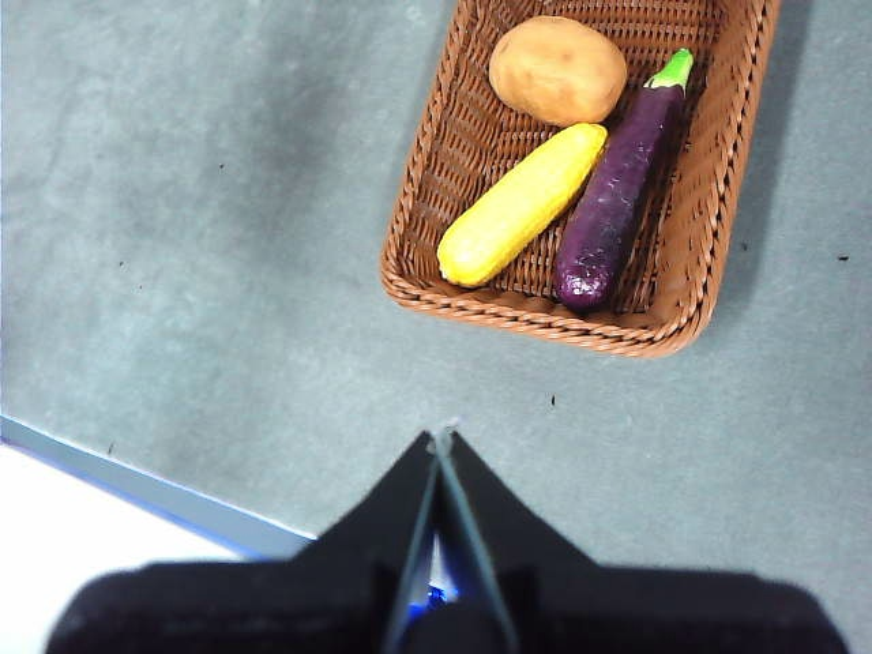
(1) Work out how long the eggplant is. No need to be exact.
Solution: Roughly 16 cm.
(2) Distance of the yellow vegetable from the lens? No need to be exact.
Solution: 37 cm, roughly.
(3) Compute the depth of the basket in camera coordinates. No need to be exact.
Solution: That's 39 cm.
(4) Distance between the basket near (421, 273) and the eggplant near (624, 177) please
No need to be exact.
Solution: Just about 13 cm.
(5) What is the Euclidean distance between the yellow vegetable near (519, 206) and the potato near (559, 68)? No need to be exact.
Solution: ~8 cm
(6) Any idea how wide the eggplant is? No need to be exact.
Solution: About 3 cm across.
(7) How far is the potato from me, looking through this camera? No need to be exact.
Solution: 37 cm, roughly.
